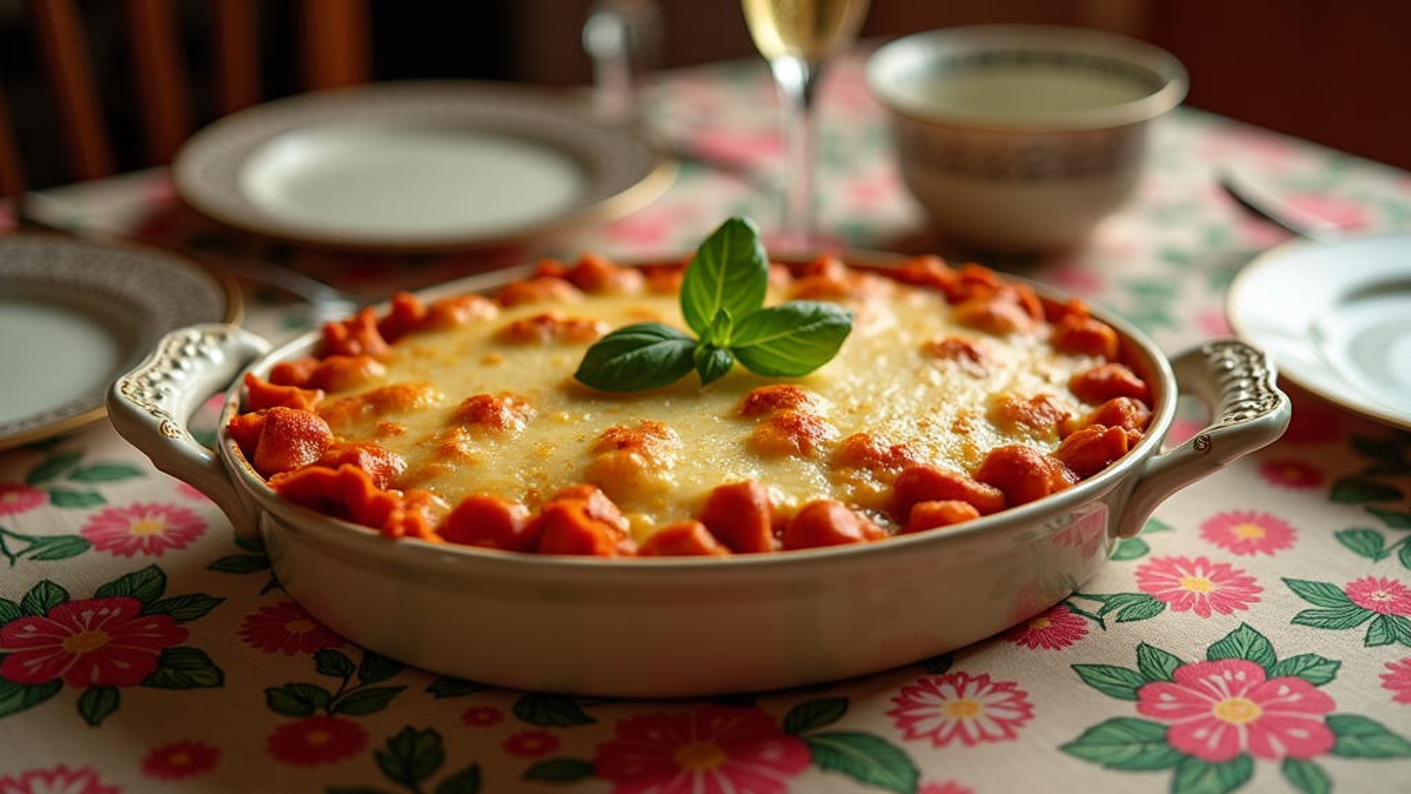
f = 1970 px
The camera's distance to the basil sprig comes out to 648 millimetres.
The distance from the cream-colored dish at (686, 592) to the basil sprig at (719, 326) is 137 millimetres.
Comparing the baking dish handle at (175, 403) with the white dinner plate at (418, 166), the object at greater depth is the white dinner plate.
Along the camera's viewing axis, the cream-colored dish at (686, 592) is 535 millimetres out.
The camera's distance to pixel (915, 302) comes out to 714 millimetres.
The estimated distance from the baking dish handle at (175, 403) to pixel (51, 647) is 91 millimetres.
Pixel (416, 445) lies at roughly 607 millimetres from the camera.
